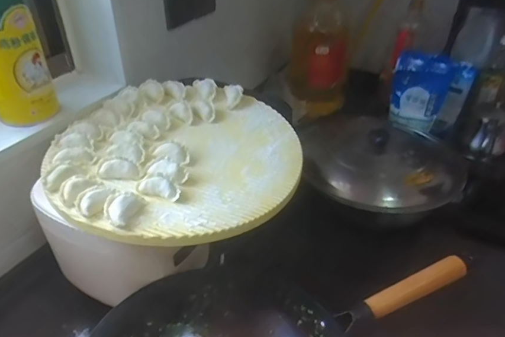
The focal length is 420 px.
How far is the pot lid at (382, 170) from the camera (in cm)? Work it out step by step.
Edge pixels: (303, 156), (467, 175)
Actual span ≈ 32.2 cm
Apparent span = √((467 - 303)² + (175 - 156)²) = 165 px
Distance = focal length × actual span / apparent span = 420 × 32.2 / 165 = 82.0 cm
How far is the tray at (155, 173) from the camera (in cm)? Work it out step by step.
Edge pixels: (41, 163), (302, 163)
Actual span ≈ 40.9 cm
Apparent span = 302 - 41 = 261 px
Distance = focal length × actual span / apparent span = 420 × 40.9 / 261 = 65.8 cm
